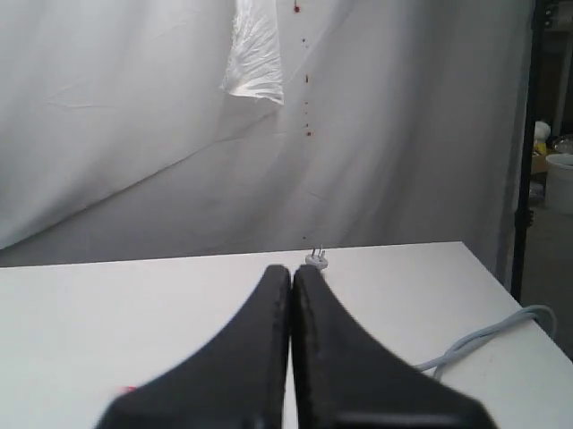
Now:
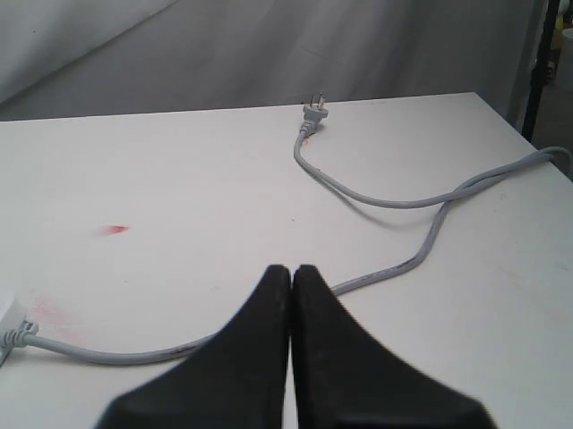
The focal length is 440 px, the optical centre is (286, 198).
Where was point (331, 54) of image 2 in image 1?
[330, 196]
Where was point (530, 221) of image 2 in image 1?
[517, 387]
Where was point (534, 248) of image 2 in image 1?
[522, 418]
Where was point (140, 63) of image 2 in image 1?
[157, 203]
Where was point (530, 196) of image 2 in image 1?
[516, 359]
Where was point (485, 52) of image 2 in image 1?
[471, 194]
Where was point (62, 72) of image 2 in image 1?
[85, 212]
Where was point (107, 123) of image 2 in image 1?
[125, 271]
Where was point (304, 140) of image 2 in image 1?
hidden
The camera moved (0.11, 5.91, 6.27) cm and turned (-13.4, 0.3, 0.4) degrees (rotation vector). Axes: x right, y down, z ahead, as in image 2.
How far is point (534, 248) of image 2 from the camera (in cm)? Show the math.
Match in image 1: (522, 418)
Lens distortion: small
Corrected for the turn = (522, 418) rotated by (13.4, -0.3, -0.4) degrees = (501, 299)
Parallax in y = 299 − 248 = 51 px
Pixels from centre = 299 − 198 = 101 px
Depth = (focal length × move down − pixels from centre × move ahead) ÷ parallax = (440 × 5.91 − 101 × 6.27) ÷ 51 = (2600.4 − 633.27) ÷ 51 = 1967.13 ÷ 51 = 38.6 cm
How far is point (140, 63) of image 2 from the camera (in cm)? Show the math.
Match in image 1: (157, 203)
Lens distortion: small
Corrected for the turn = (157, 203) rotated by (13.4, -0.3, -0.4) degrees = (151, 99)
Parallax in y = 99 − 63 = 36 px
Pixels from centre = 99 − 198 = -99 px
Depth = (focal length × move down − pixels from centre × move ahead) ÷ parallax = (440 × 5.91 − (-99) × 6.27) ÷ 36 = (2600.4 − (-620.73)) ÷ 36 = 3221.13 ÷ 36 = 89.5 cm
